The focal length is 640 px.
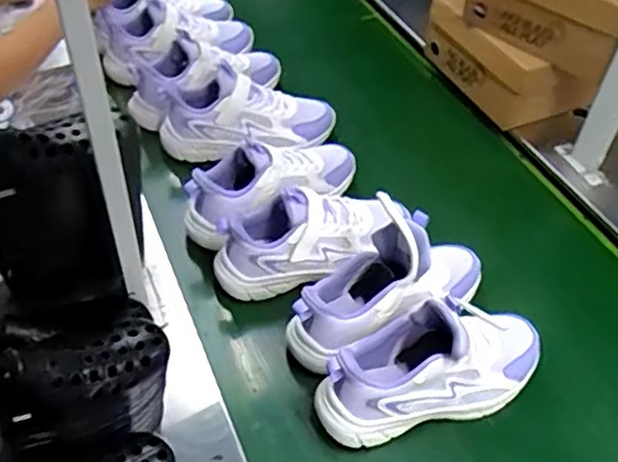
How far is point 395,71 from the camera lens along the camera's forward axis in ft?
3.713

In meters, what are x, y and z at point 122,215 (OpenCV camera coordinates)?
(-0.187, -0.016, 0.642)

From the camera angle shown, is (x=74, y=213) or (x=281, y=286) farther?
(x=281, y=286)

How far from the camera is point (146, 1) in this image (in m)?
1.070

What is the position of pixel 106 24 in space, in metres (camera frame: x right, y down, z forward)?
(-0.325, -0.332, 1.024)

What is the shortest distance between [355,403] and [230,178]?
349 mm

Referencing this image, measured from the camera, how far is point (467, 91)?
40.85 inches

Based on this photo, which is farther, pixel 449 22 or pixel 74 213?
pixel 449 22

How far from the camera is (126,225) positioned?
651mm

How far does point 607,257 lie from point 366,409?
0.450 metres

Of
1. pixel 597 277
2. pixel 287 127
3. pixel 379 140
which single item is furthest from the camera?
pixel 379 140

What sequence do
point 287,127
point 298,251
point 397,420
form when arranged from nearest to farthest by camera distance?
point 397,420
point 298,251
point 287,127

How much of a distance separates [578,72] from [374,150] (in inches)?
12.92

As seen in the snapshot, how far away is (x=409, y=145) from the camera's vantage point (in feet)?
3.392

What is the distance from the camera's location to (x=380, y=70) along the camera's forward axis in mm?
1168

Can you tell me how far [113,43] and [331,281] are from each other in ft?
2.034

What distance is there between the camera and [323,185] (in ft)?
2.868

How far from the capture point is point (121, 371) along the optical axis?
53.6cm

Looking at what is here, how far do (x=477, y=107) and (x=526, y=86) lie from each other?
13.3cm

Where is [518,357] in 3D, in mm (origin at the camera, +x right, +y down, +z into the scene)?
(227, 137, 692)

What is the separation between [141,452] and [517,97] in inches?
28.15

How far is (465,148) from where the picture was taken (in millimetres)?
1016
